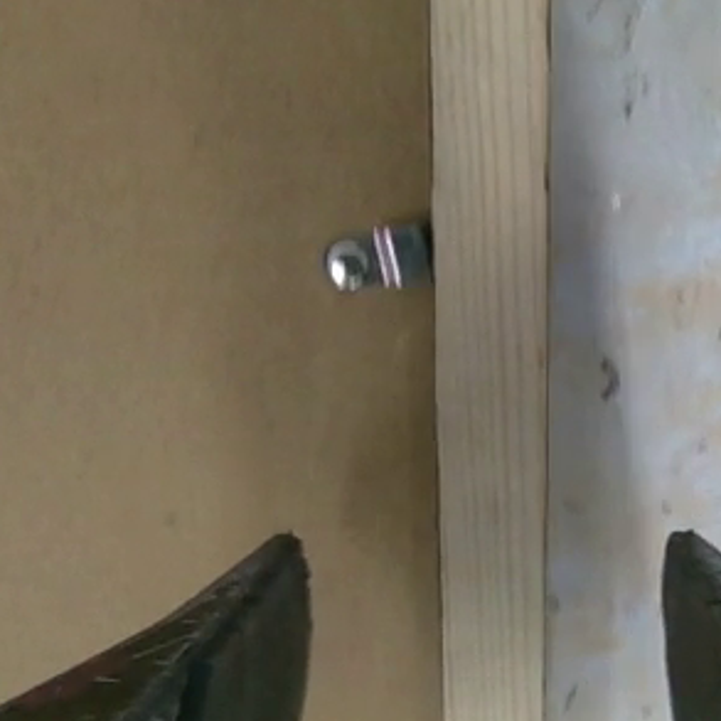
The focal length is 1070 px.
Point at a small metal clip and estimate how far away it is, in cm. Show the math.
Position in the image: (380, 259)
Endpoints: (325, 261), (431, 252)
Size in pixels = √((431 − 325)² + (261 − 252)²) = 106 px
True size ≈ 1.5 cm
Distance from the camera = focal length × true size / size in pixels = 1070 × 1.5 / 106 = 15.1 cm
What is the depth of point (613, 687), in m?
0.181
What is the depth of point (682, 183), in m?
0.157
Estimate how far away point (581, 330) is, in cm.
16.3
